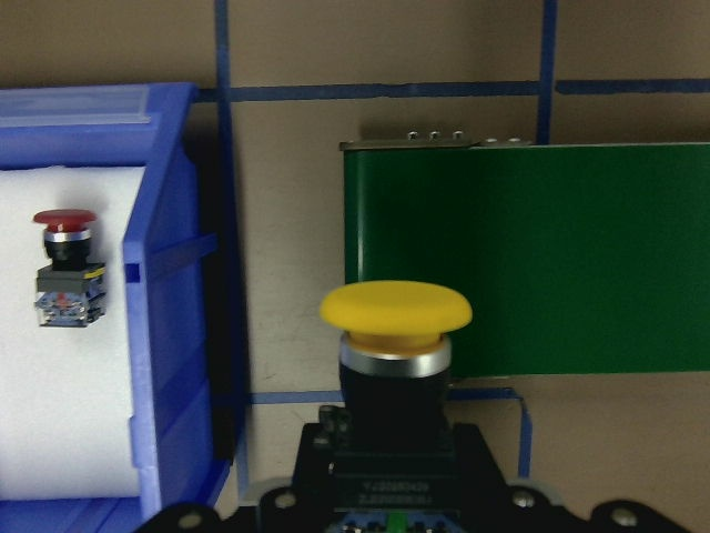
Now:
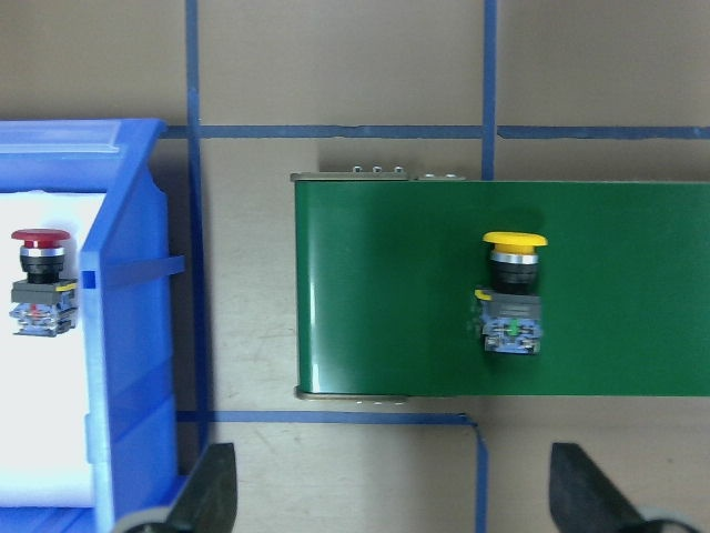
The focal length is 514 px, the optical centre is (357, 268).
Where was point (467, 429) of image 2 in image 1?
[512, 402]
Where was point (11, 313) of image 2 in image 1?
[37, 304]
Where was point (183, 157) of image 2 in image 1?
[212, 123]
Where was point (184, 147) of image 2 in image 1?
[213, 112]
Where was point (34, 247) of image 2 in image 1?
[59, 231]
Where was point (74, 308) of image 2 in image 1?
[103, 293]
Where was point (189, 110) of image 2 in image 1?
[218, 70]
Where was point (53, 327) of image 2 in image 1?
[83, 316]
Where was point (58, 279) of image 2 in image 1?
[85, 264]
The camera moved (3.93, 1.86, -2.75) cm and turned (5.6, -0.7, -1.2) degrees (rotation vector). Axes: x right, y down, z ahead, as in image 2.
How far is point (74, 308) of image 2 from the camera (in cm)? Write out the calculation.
In image 1: (103, 293)
Lens distortion: small
With the camera's turn undone = (103, 293) rotated by (-5.6, 0.7, 1.2) degrees = (108, 338)
Shift in x = 108 − 74 = 34 px
Pixels from centre = 108 − 357 = -249 px
Depth = (focal length × move right − pixels from centre × move ahead) ÷ shift = (514 × 3.93 − (-249) × (-2.75)) ÷ 34 = (2020.02 − 684.75) ÷ 34 = 1335.27 ÷ 34 = 39.3 cm
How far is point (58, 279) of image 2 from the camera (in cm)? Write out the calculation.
In image 1: (85, 264)
Lens distortion: small
With the camera's turn undone = (85, 264) rotated by (-5.6, 0.7, 1.2) degrees = (92, 309)
Shift in x = 92 − 58 = 34 px
Pixels from centre = 92 − 357 = -265 px
Depth = (focal length × move right − pixels from centre × move ahead) ÷ shift = (514 × 3.93 − (-265) × (-2.75)) ÷ 34 = (2020.02 − 728.75) ÷ 34 = 1291.27 ÷ 34 = 38.0 cm
